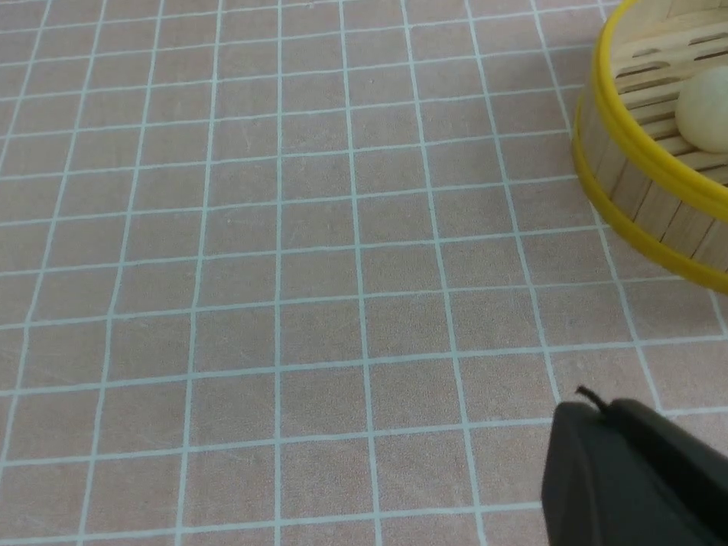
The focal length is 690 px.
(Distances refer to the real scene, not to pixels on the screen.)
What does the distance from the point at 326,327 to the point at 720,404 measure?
0.205m

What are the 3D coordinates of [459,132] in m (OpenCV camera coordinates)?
(0.064, -0.094, 0.469)

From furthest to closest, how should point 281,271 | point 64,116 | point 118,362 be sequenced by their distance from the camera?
point 64,116 → point 281,271 → point 118,362

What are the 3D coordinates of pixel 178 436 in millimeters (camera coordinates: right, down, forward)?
(-97, 86, 357)

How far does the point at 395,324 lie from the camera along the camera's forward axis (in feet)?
1.274

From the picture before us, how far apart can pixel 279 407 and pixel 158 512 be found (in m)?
0.078

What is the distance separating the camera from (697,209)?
362 mm

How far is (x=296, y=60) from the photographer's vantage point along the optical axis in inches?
20.33

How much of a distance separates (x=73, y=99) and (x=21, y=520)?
1.006ft

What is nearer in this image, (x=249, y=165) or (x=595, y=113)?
(x=595, y=113)

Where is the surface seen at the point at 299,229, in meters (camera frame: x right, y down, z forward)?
(-0.040, -0.027, 0.429)

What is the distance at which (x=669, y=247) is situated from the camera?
15.47 inches

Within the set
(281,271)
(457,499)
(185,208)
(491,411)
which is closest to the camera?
(457,499)

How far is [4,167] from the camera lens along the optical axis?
469mm

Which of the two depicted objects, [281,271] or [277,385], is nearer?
[277,385]

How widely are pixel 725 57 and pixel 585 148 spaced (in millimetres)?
119

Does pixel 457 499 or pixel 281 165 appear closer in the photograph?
pixel 457 499

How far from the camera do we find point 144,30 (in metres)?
0.545

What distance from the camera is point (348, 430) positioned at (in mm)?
355

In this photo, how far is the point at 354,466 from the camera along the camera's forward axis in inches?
13.57

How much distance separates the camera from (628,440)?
103 millimetres

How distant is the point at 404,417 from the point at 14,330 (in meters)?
0.233

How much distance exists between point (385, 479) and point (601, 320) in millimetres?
148
